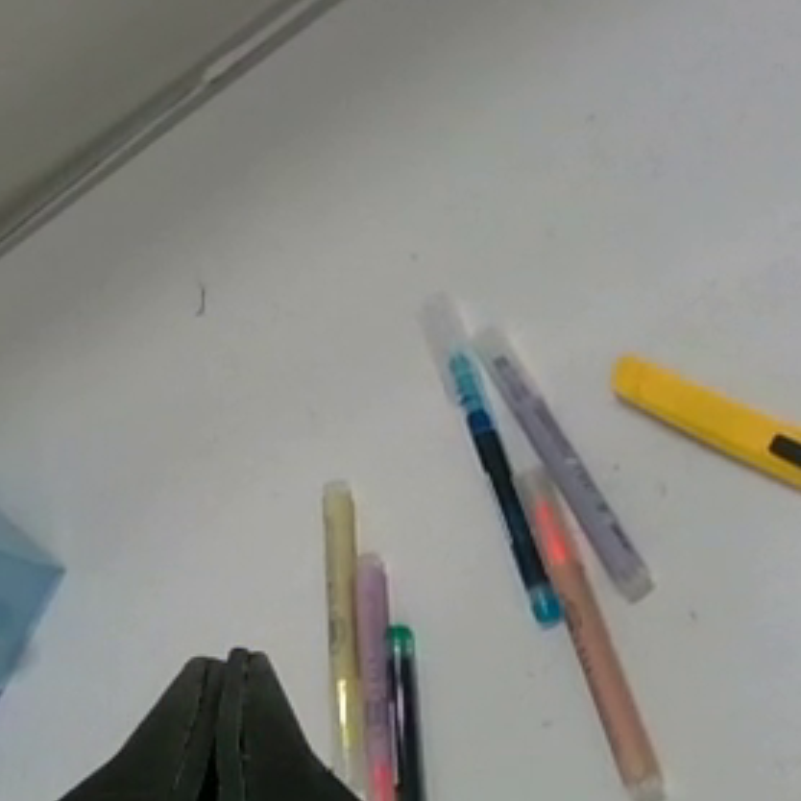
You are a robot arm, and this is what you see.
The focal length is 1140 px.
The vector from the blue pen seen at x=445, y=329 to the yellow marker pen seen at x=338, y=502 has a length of 0.080 meters.
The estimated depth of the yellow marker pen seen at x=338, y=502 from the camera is 0.459 meters.
